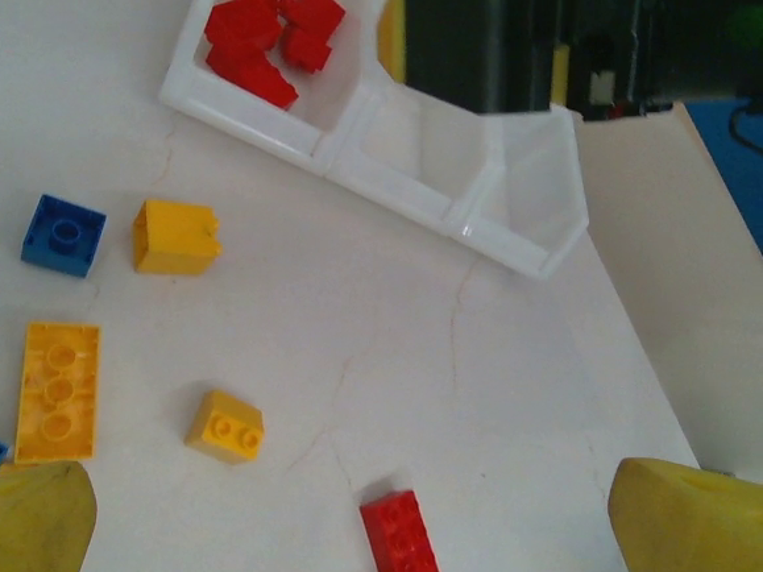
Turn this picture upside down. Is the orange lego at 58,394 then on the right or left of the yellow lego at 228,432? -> Right.
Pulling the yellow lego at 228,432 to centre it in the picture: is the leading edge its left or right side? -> Right.
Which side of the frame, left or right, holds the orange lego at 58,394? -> Left.
